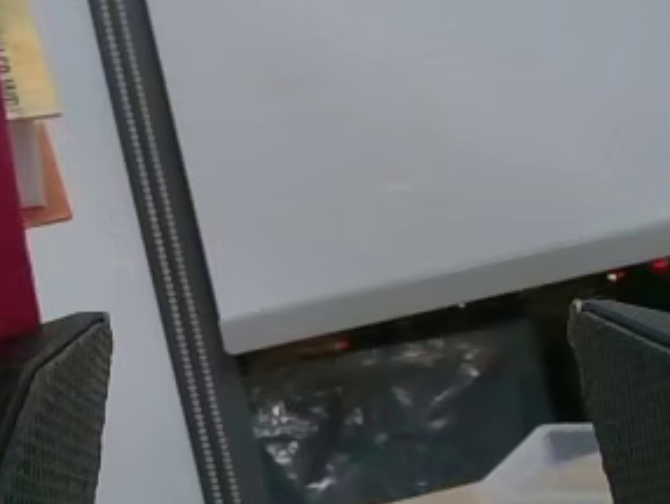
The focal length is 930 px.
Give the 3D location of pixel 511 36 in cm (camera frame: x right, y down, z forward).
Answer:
(12.8, -15.8, 69.9)

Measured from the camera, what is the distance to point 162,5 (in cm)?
67.7

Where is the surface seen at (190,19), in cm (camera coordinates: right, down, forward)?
(-10.7, -17.1, 68.0)

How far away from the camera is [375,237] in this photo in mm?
722

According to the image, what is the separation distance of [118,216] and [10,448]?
2.107ft

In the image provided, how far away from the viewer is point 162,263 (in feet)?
2.290

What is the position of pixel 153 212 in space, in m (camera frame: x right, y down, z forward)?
(-0.138, -0.030, 0.692)

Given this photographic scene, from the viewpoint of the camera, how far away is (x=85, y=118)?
68.1 cm

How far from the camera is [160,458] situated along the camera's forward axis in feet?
2.351

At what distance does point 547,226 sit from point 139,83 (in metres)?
0.329

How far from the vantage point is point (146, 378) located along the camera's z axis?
2.334 feet

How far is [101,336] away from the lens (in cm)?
9.3

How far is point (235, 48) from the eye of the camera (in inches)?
27.02

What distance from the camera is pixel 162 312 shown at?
2.305ft
